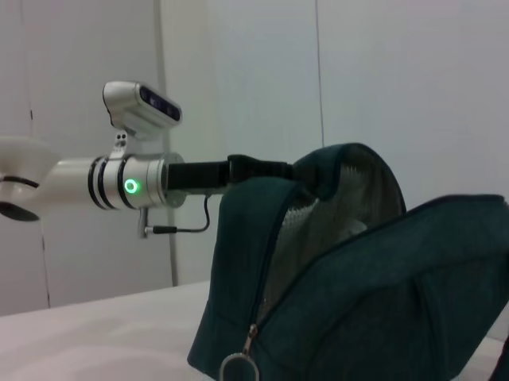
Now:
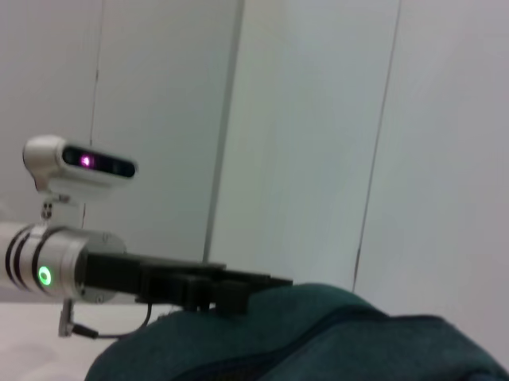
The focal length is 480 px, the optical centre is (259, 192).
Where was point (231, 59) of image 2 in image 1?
[160, 70]
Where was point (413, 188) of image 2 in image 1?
[360, 130]
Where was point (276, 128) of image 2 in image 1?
[221, 120]
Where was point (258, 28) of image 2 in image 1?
[182, 35]
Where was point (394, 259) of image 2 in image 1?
hidden
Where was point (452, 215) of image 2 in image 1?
[397, 141]
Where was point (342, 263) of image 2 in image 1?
hidden
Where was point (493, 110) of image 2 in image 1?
[412, 45]
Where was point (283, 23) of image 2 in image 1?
[207, 23]
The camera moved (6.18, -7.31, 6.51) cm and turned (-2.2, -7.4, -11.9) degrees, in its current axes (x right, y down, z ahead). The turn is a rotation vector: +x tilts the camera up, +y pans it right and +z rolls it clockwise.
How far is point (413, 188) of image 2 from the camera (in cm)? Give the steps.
Same point in image 1: (360, 130)
Lens distortion: small
With the camera's turn undone = (360, 130) rotated by (2.2, 7.4, 11.9) degrees = (440, 138)
Shift in y = 138 − 188 = -50 px
Pixels from centre = 138 − 192 = -54 px
Depth = (focal length × move down − pixels from centre × move ahead) ÷ shift = (480 × (-7.31) − (-54) × 6.51) ÷ (-50) = (-3508.8 − (-351.54)) ÷ (-50) = -3157.26 ÷ (-50) = 63.1 cm
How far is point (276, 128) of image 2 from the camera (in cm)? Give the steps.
Same point in image 1: (221, 120)
Lens distortion: small
With the camera's turn undone = (221, 120) rotated by (2.2, 7.4, 11.9) degrees = (300, 101)
Shift in y = 101 − 128 = -27 px
Pixels from centre = 101 − 192 = -91 px
Depth = (focal length × move down − pixels from centre × move ahead) ÷ shift = (480 × (-7.31) − (-91) × 6.51) ÷ (-27) = (-3508.8 − (-592.41)) ÷ (-27) = -2916.39 ÷ (-27) = 108.0 cm
